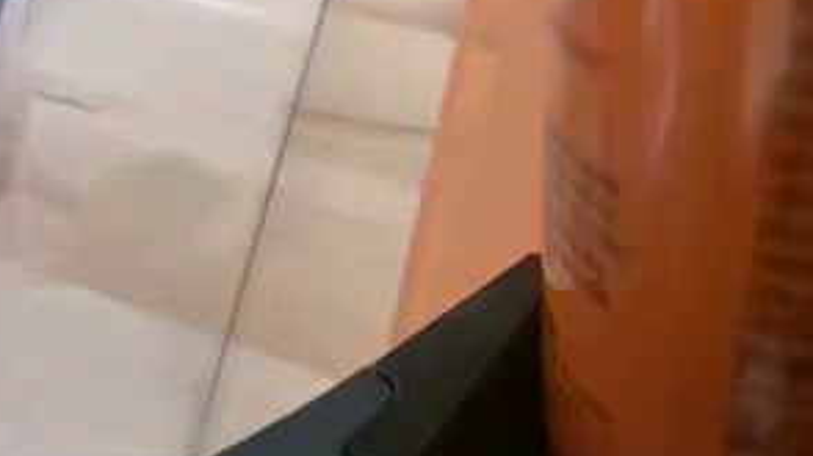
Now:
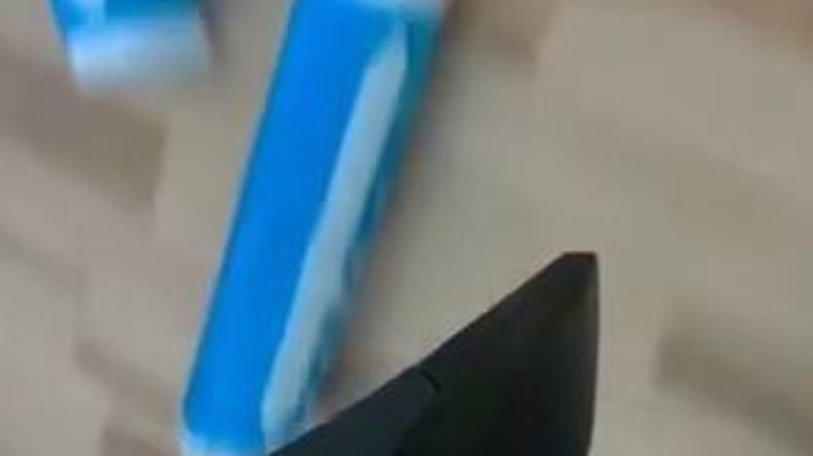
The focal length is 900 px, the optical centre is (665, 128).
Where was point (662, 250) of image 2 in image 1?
out of view
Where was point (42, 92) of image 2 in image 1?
out of view
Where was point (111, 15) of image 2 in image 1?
out of view
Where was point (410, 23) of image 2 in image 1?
out of view
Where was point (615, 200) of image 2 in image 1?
out of view
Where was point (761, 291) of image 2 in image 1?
out of view
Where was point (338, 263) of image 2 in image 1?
out of view
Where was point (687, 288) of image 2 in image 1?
out of view
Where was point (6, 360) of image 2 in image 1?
out of view
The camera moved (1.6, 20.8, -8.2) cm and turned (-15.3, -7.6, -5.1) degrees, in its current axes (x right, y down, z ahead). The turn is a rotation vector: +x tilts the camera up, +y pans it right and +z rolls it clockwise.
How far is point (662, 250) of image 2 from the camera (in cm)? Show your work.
Match in image 1: out of view, so can't triangulate
Depth ≈ 31.8 cm
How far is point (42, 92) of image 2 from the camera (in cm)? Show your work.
Match in image 1: out of view, so can't triangulate
Depth ≈ 39.5 cm
